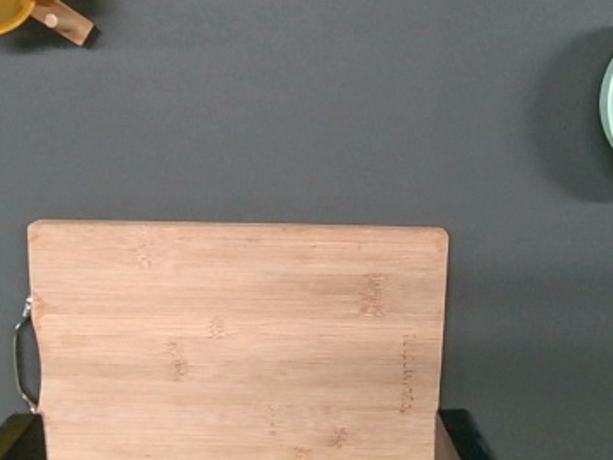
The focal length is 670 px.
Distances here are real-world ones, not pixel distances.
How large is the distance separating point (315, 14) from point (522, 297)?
0.914 ft

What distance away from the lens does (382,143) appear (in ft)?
1.699

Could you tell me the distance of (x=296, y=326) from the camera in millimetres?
535

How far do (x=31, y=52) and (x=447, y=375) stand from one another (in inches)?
16.51

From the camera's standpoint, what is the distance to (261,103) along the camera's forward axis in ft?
1.674

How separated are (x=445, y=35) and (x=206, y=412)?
35.5cm

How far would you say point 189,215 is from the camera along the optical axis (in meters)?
0.526

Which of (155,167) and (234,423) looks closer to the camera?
(155,167)

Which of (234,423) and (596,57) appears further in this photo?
(234,423)

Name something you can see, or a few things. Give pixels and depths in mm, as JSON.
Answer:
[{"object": "wooden cutting board", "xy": [239, 357], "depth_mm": 540}]

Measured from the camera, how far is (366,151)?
51.9cm

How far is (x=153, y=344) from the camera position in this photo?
0.538 meters

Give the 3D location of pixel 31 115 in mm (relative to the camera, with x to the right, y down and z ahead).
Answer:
(-215, -89, 509)

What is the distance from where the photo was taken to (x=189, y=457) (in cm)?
55.8

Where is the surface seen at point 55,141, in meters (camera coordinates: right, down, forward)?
(-0.197, -0.069, 0.513)

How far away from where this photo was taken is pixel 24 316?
53.9 cm

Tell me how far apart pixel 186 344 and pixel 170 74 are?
0.214 metres
